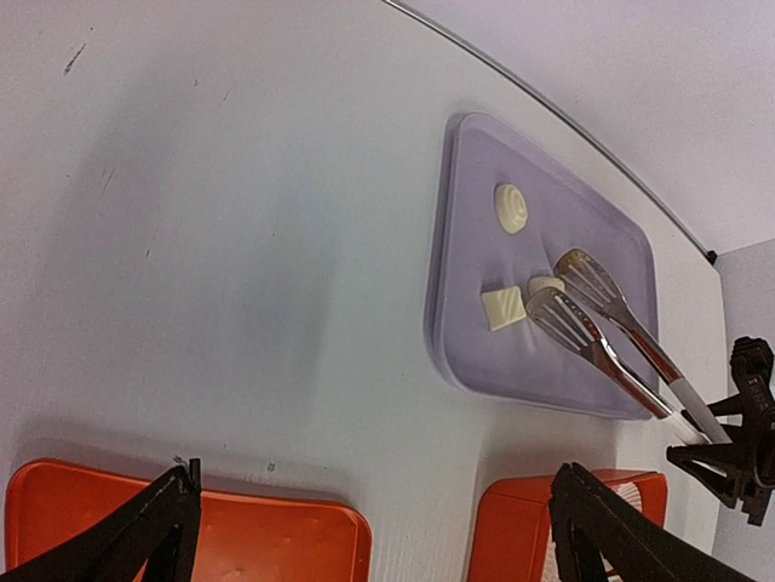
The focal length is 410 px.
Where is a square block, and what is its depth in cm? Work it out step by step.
Position in the image: (501, 307)
Endpoints: (500, 290), (507, 324)
Apparent size = √((507 − 500)² + (324 − 290)²) = 35 px
Actual size ≈ 2.4 cm
Depth = focal length × actual size ÷ apparent size = 410 × 2.4 ÷ 35 = 28.1 cm
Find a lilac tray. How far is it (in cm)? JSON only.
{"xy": [472, 241], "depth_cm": 28.4}
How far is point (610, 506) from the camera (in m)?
0.068
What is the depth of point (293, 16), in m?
0.260
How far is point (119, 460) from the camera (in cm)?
15.5
